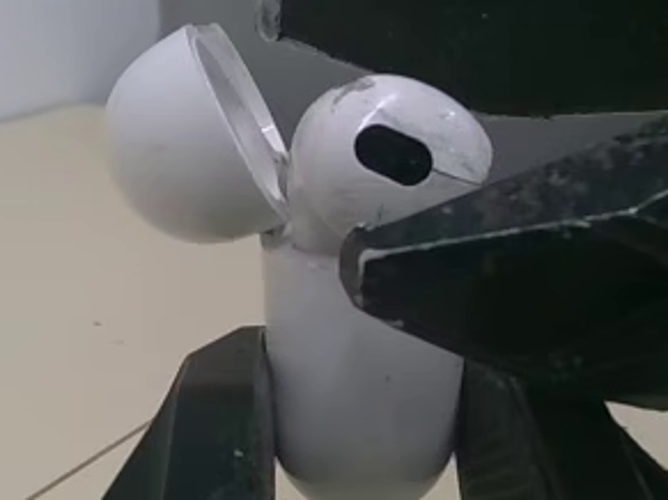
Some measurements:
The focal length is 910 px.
<question>What depth does the camera see the white earbud @ <386, 154> at in mm?</question>
<answer>74 millimeters, roughly.</answer>
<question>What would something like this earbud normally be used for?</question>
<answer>It is normally worn in the ear to listen to music or calls.</answer>
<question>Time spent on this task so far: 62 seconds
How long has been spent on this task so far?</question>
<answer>62 seconds</answer>
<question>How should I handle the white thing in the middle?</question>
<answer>Handle it gently, since its rounded shell looks split open and could break further.</answer>
<question>From this vantage point, how far off is the spot at pixel <115, 118> in mm?</question>
<answer>Looks like 80 millimeters.</answer>
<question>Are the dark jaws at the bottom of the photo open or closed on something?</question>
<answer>They are closed on the white object between them.</answer>
